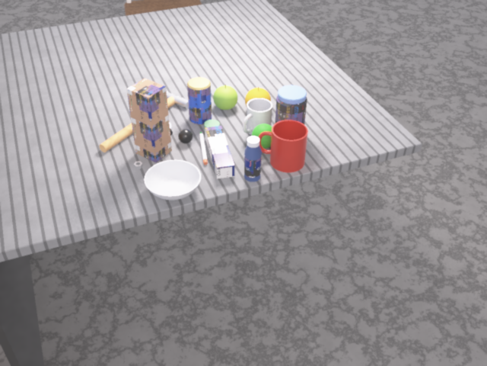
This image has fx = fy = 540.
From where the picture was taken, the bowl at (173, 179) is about 1.4 m away.
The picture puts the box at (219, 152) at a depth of 1.4 m.
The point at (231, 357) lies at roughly 1.9 m from the camera.
